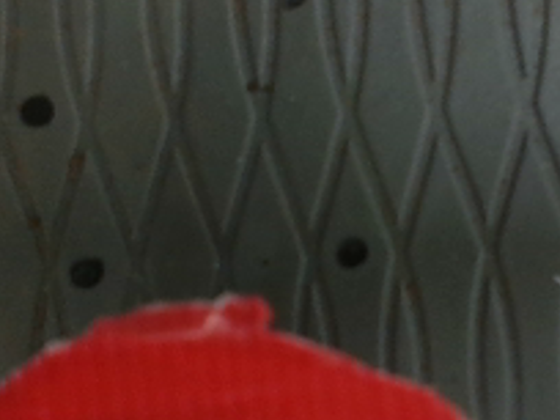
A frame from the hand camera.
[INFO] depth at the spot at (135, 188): 10 cm
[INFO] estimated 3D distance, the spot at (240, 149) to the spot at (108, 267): 2 cm
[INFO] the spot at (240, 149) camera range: 10 cm
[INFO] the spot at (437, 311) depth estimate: 9 cm
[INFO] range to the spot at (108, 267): 10 cm
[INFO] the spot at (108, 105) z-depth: 10 cm
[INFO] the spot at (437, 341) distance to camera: 9 cm
